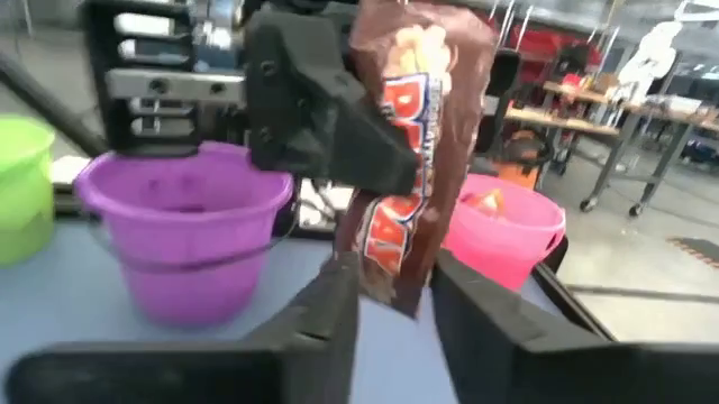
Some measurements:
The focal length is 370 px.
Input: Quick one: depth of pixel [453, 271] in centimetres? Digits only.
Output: 9.1
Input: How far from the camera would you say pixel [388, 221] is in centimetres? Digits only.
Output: 11.0
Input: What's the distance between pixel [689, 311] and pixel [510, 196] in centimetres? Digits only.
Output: 237.6
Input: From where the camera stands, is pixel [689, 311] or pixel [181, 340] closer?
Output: pixel [181, 340]
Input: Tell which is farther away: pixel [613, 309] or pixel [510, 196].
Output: pixel [613, 309]
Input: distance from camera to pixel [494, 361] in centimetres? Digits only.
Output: 6.6
